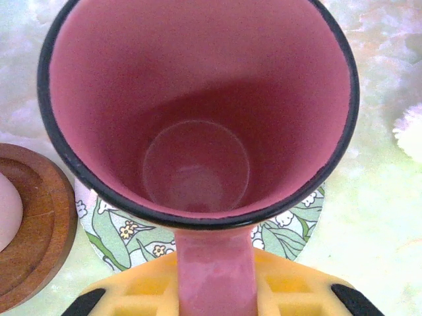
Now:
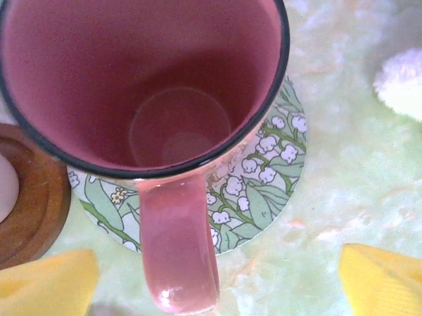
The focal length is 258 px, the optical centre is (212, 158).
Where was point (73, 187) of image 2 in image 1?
[80, 217]
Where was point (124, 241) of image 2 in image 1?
hidden
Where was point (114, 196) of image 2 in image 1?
[123, 230]
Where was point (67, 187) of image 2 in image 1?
[74, 218]
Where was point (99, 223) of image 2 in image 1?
[105, 258]
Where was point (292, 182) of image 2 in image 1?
[309, 226]
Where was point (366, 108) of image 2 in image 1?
[385, 154]
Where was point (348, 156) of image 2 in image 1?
[366, 202]
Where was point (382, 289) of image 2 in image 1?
on the gripper
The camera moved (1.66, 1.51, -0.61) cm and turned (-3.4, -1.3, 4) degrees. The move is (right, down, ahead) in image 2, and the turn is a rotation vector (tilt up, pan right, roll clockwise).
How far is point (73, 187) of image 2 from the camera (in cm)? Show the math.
Same point in image 1: (80, 217)
Lens distortion: small
With the camera's turn undone = (80, 217) rotated by (3.4, 1.3, -4) degrees = (93, 209)
Shift in y = 209 - 187 = 22 px
Pixels from centre = 209 - 158 = 51 px
Depth = (focal length * move down - pixels from centre * move ahead) / shift = (258 * 1.51 - 51 * (-0.61)) / 22 = (389.58 - (-31.11)) / 22 = 420.69 / 22 = 19.1 cm
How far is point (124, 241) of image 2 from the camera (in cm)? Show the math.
Same point in image 1: hidden, so can't triangulate
Estimated depth ≈ 17.5 cm
